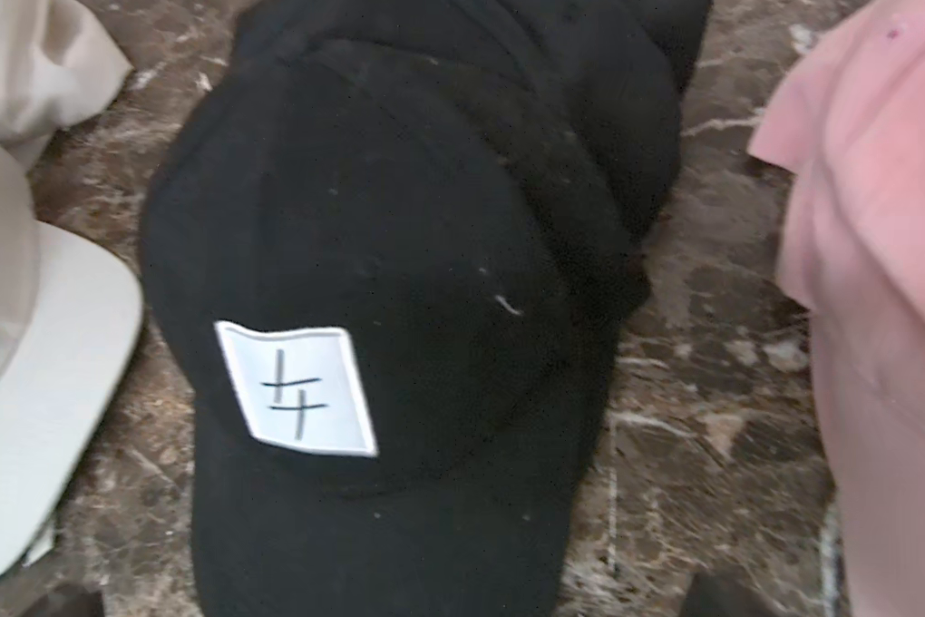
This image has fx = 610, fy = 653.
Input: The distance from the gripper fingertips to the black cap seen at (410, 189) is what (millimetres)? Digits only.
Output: 106
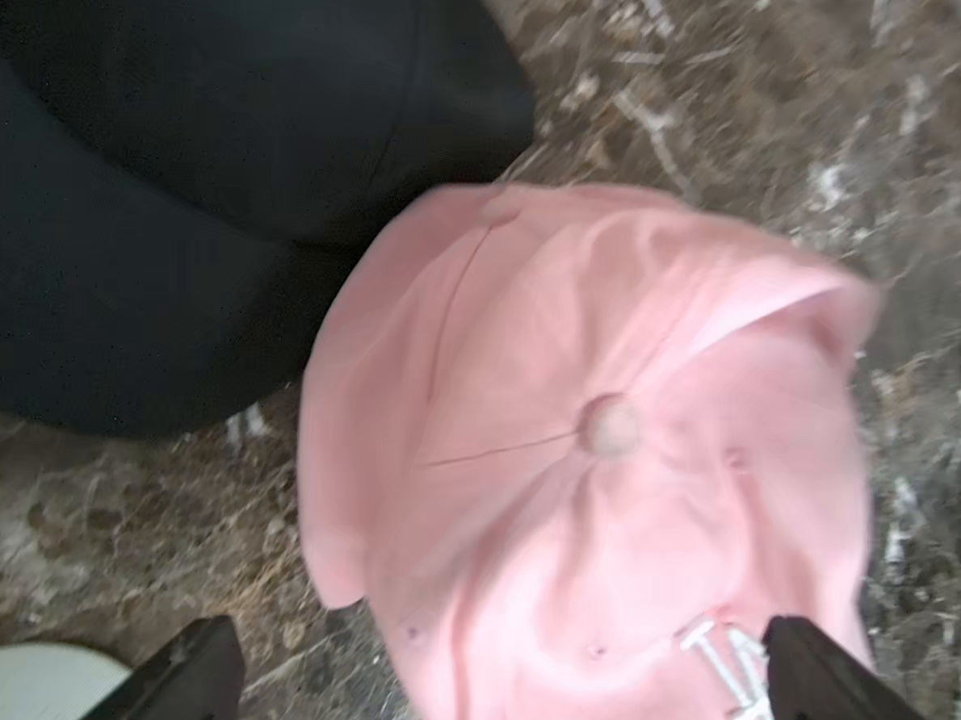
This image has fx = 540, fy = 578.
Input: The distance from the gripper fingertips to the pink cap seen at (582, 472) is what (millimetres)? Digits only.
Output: 44
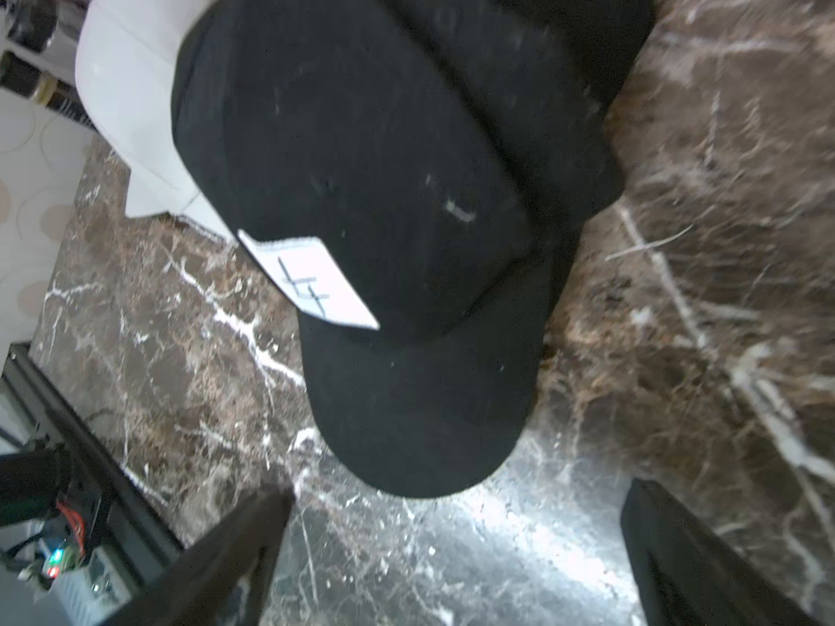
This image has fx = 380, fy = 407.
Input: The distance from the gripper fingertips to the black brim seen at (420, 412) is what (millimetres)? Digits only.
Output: 98
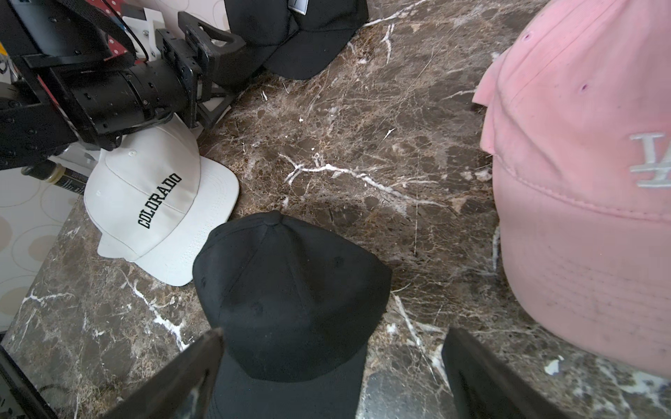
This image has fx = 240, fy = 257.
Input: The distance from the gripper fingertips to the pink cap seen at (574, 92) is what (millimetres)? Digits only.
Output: 211
